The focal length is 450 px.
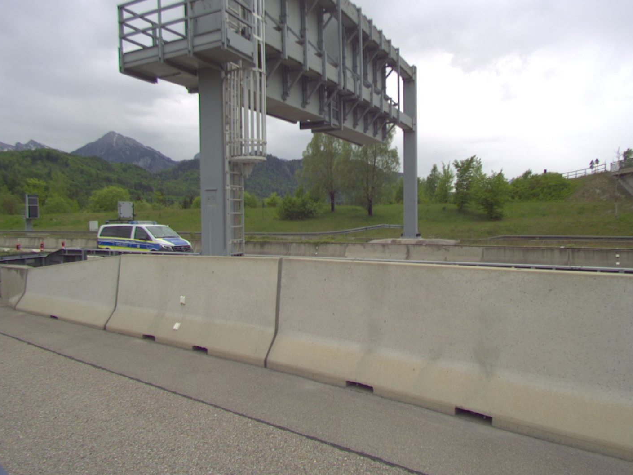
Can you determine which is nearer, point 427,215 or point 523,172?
point 427,215

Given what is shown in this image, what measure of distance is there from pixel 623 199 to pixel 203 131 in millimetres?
57381

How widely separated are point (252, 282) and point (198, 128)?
5436 mm

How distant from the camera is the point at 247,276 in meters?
5.36

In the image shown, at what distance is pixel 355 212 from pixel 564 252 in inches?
1559

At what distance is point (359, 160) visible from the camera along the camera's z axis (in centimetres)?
4920

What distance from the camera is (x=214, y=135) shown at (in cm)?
947

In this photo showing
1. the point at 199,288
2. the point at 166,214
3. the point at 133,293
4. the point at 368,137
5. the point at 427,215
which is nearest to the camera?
the point at 199,288

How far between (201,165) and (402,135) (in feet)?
49.9

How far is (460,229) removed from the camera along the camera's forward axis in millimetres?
40540

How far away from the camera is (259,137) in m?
9.12

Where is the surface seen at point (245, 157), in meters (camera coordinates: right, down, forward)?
(-1.40, -1.55, 8.92)

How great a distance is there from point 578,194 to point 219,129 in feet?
189

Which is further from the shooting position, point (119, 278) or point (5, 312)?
point (5, 312)

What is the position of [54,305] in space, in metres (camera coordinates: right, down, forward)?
(-4.75, 1.20, 8.28)

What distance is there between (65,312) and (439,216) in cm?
4768

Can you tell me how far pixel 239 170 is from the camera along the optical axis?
9.66 m

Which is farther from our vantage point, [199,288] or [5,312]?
[5,312]

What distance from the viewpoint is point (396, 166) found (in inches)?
1962

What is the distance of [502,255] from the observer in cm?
2012

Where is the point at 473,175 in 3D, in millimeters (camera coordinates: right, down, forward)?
(21862, -8484, 61770)

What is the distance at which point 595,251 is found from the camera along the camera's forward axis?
60.5ft

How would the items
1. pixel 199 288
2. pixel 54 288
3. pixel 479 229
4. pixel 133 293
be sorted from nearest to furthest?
pixel 199 288 < pixel 133 293 < pixel 54 288 < pixel 479 229
